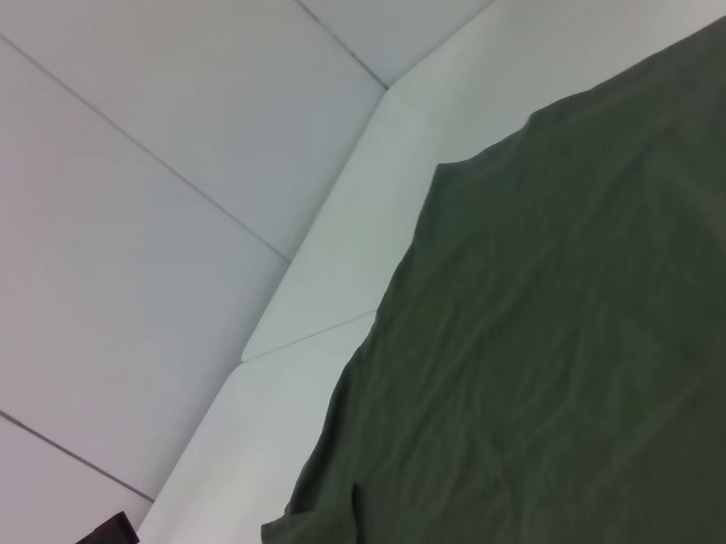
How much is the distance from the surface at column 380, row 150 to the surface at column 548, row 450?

726 millimetres.

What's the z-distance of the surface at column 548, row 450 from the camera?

367 millimetres.

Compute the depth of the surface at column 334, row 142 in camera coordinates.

1164 millimetres.

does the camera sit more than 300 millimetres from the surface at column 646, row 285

Yes.

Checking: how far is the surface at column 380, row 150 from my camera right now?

1035 millimetres.

